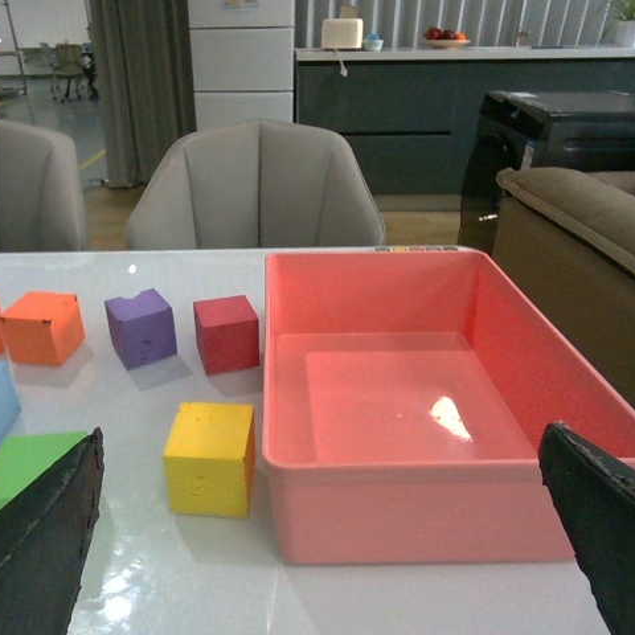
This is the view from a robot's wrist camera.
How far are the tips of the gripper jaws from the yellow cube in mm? My estimate: 291 millimetres.
